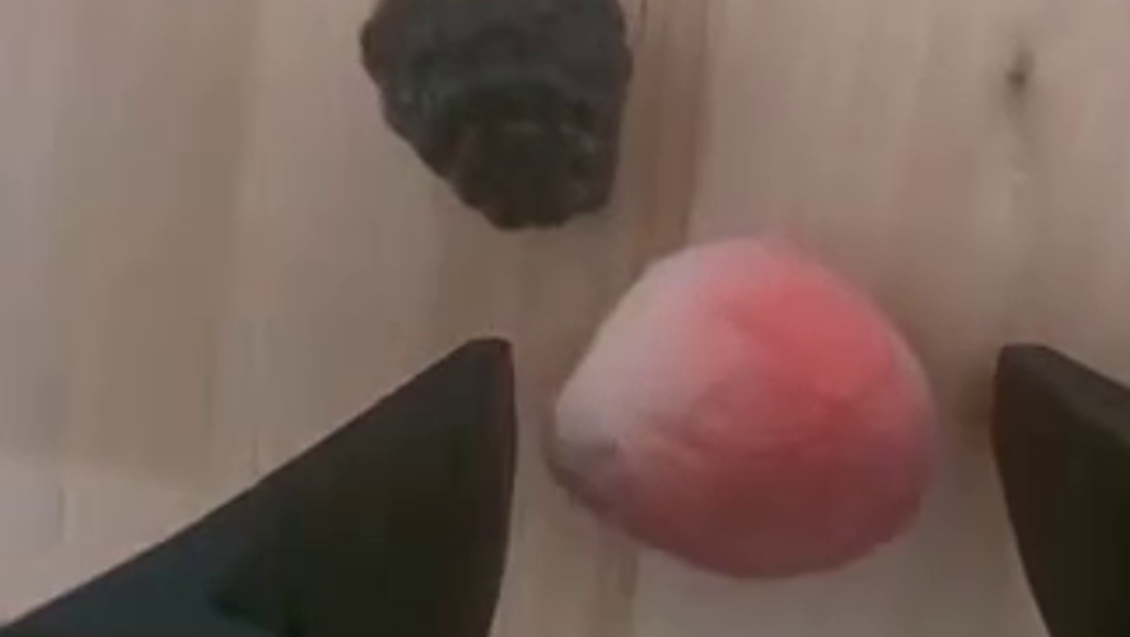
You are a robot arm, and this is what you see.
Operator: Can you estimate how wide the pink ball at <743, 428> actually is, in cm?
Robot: I'd estimate 3.0 cm.
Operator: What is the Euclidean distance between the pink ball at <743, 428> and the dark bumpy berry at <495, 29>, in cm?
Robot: Around 3.8 cm, point to point.
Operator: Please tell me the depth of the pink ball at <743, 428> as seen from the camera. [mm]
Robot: 86 mm, roughly.
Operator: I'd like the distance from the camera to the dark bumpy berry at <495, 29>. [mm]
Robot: Approximately 92 mm.
